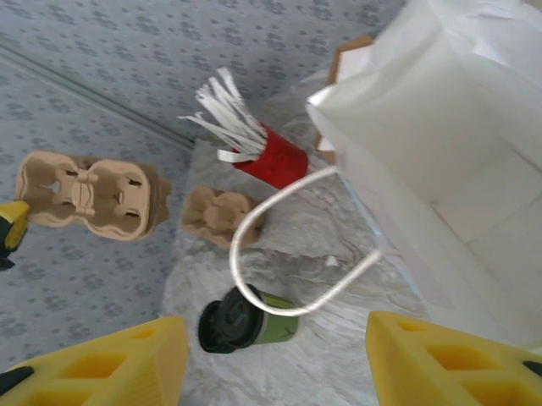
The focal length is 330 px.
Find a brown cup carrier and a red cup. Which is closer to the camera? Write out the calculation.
Brown cup carrier: pixel (113, 196), depth ≈ 47.7 cm
Red cup: pixel (283, 162), depth ≈ 58.4 cm
Comparison: 47.7 < 58.4
Closer: brown cup carrier
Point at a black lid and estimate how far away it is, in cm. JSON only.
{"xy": [240, 317], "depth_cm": 45.5}
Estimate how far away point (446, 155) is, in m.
0.37
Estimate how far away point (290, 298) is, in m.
0.56
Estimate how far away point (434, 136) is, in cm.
33.9
